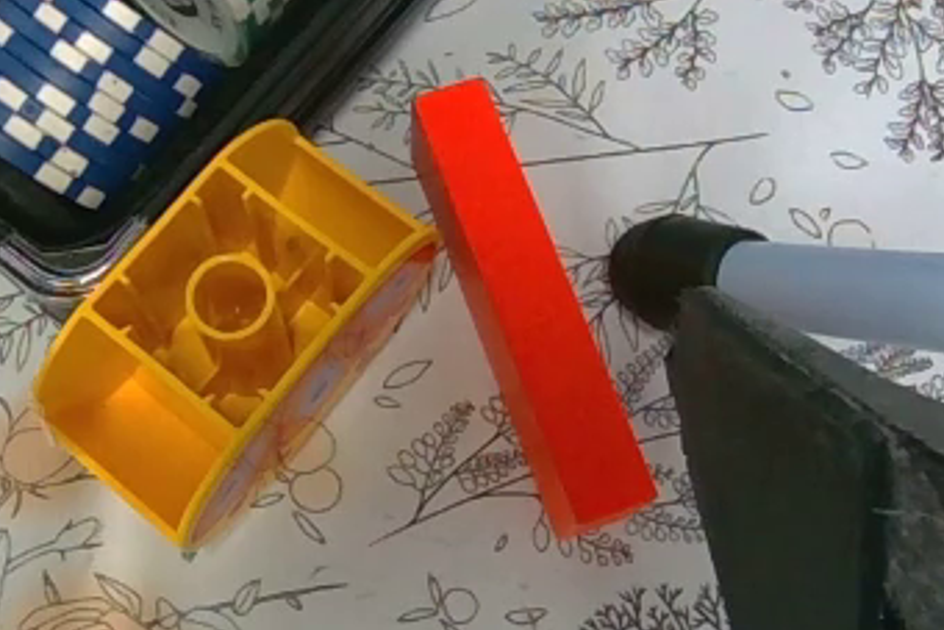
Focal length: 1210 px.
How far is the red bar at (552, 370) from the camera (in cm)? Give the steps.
Actual span ≈ 7.6 cm
Opposite edges: (445, 87), (610, 523)
Apparent span = sqrt((610 - 445)^2 + (523 - 87)^2) = 466 px
Depth = focal length * actual span / apparent span = 1210 * 7.6 / 466 = 19.7 cm
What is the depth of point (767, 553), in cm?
11.7
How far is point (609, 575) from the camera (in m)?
0.20
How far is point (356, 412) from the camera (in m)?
0.21
